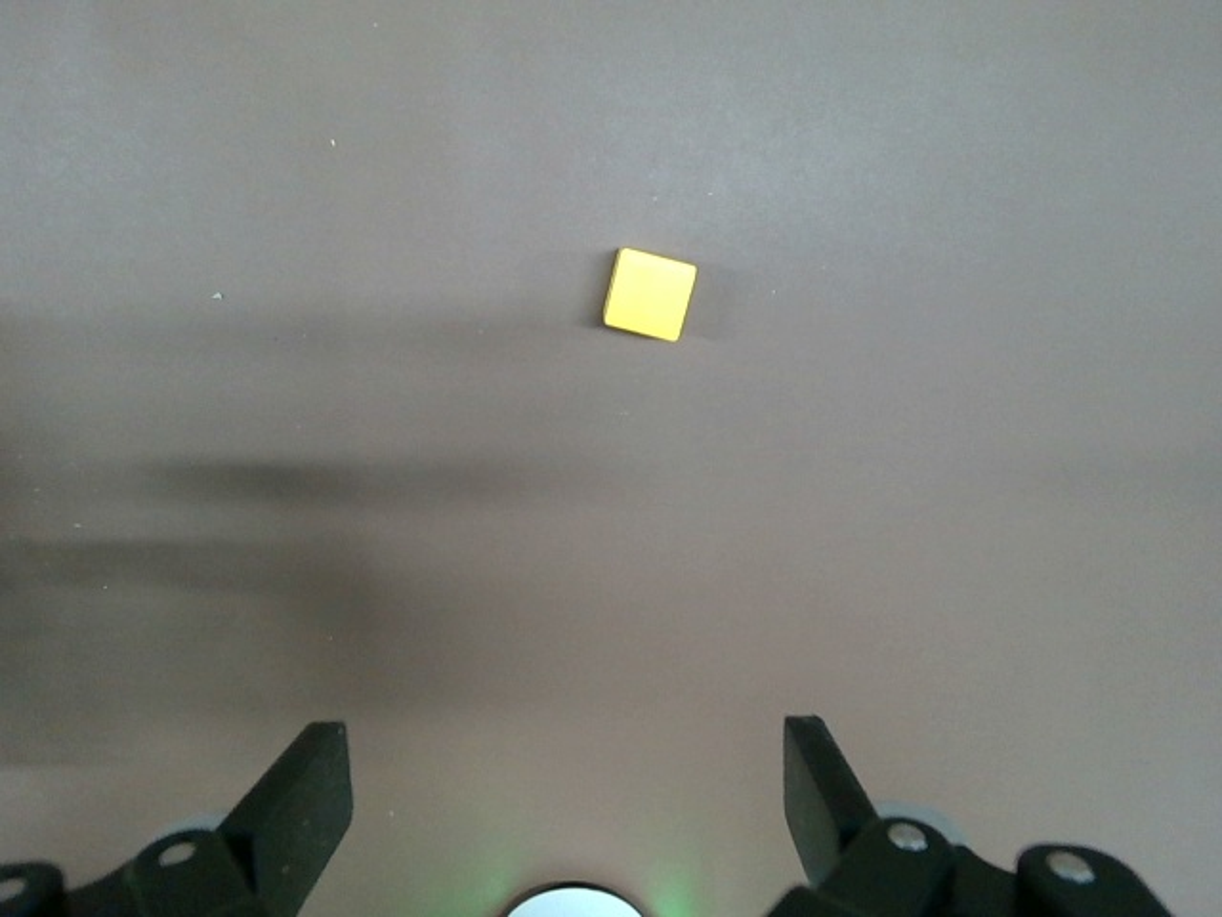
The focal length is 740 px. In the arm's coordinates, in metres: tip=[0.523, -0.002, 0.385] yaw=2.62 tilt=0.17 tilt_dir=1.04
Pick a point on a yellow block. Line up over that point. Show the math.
Yellow block: at (652, 285)
Spot straight below the gripper: (595, 390)
Offset right in the image ~ 0.039 m
Offset up in the image ~ 0.077 m
Image right, in the arm's axes = (cos(yaw), sin(yaw)) = (cos(2.62), sin(2.62)) = (-0.867, 0.498)
Image up, in the arm's axes = (-sin(yaw), cos(yaw)) = (-0.498, -0.867)
Move = offset right * image right + offset up * image up = 0.039 * (-0.867, 0.498) + 0.077 * (-0.498, -0.867) = (-0.072, -0.047) m
Goal = tip + move = (0.523, -0.002) + (-0.072, -0.047) = (0.451, -0.049) m
Length of the move = sqrt((-0.072)**2 + (-0.047)**2) = 0.086 m
Lined up before the move (within 0.02 m)? 0.086 >= 0.02, so no
